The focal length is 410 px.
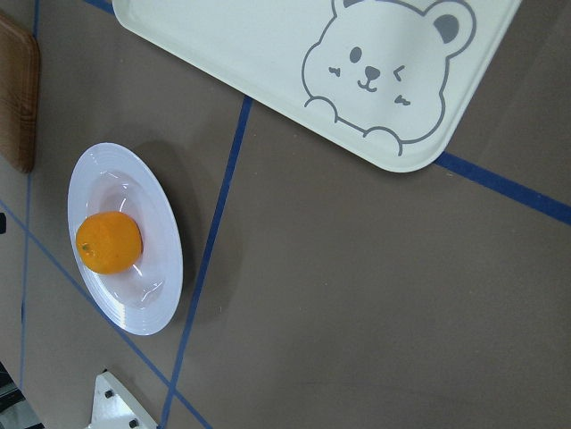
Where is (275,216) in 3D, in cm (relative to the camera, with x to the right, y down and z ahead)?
(-0.9, 0.3, 36.9)

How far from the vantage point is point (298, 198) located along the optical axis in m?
0.350

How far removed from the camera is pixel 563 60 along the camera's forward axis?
0.225m

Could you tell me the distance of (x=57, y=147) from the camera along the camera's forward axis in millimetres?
587

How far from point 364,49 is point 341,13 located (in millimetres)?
32

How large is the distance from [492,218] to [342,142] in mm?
114

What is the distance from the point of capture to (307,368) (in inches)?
14.91

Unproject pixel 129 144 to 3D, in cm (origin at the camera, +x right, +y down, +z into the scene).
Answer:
(-18.2, -8.0, 48.1)

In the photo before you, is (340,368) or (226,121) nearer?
(340,368)

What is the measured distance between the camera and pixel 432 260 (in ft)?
0.951

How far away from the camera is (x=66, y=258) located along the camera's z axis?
634 mm

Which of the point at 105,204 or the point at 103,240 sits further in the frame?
the point at 105,204

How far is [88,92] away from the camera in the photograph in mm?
513

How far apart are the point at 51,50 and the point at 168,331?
1.325 ft

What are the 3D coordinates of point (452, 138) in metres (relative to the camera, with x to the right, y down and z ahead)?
(0.108, -0.048, 0.267)

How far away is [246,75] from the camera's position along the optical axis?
1.166 feet

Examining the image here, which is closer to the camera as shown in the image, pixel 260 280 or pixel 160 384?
pixel 260 280

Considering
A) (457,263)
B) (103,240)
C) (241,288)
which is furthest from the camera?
(103,240)

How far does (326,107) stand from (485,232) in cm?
14.5

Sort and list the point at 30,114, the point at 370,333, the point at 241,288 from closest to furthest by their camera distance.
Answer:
the point at 370,333 → the point at 241,288 → the point at 30,114

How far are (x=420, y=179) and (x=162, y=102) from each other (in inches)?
11.13

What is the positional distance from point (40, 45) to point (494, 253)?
0.616 meters

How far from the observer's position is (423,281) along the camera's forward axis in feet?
0.974
